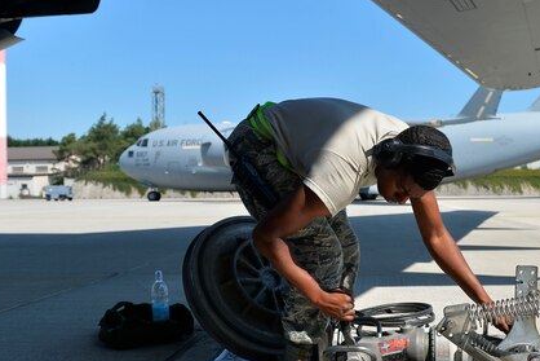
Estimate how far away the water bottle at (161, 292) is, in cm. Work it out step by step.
Edge pixels: (157, 270), (161, 321)
Real size ≈ 36.8 cm
Size in pixels = √((161 − 157)² + (321 − 270)²) = 51 px
Focal length ≈ 540 px
Depth = focal length × real size / size in pixels = 540 × 36.8 / 51 = 389.6 cm
